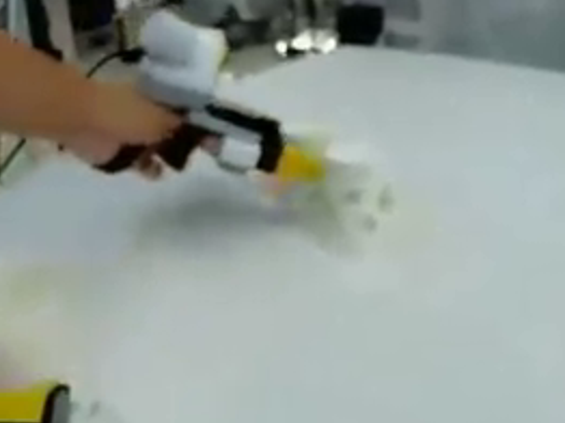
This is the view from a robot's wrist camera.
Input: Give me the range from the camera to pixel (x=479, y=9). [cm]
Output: 97.0 centimeters
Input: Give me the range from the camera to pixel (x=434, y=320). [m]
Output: 0.294 meters
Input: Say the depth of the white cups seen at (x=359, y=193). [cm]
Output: 35.0 centimeters
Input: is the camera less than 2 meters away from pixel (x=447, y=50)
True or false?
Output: true
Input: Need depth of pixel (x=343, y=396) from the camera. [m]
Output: 0.252 meters
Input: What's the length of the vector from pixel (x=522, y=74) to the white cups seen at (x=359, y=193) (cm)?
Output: 73.4 centimeters
